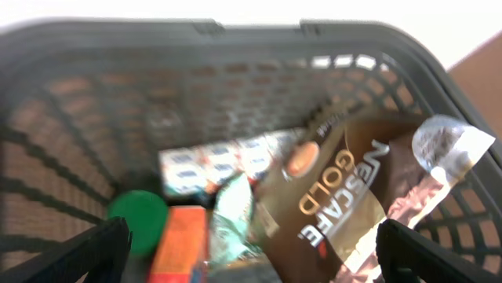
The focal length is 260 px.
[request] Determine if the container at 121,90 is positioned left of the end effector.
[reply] Yes
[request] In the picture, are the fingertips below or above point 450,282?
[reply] Above
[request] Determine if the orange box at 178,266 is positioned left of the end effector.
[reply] Yes
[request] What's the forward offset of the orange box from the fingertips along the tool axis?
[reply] 9 cm
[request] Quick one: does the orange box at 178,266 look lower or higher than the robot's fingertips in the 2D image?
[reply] Lower
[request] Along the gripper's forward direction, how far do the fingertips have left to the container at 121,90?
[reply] 16 cm
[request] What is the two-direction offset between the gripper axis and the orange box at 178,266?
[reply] 7 cm left / 13 cm down
